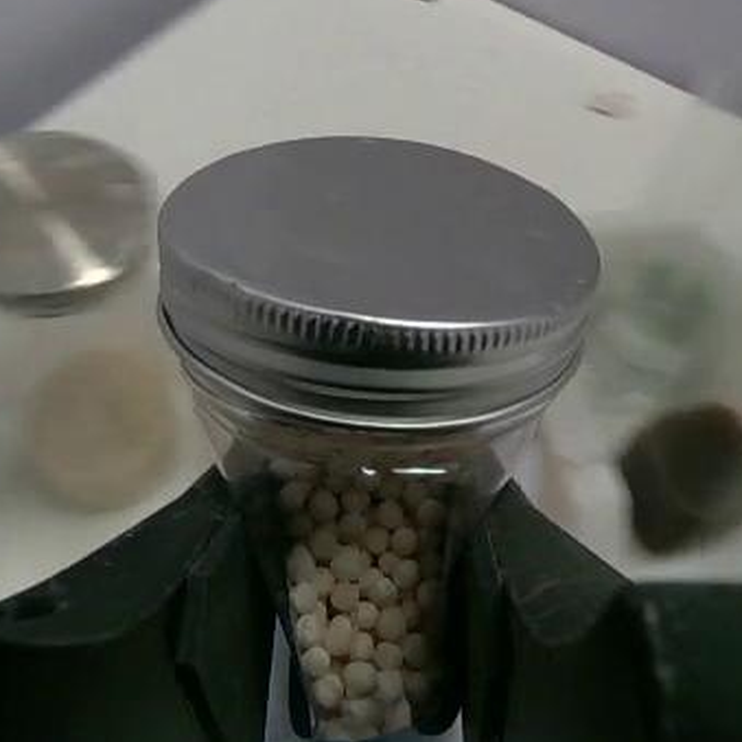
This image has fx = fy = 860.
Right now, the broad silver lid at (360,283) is six centimetres from the gripper tips.
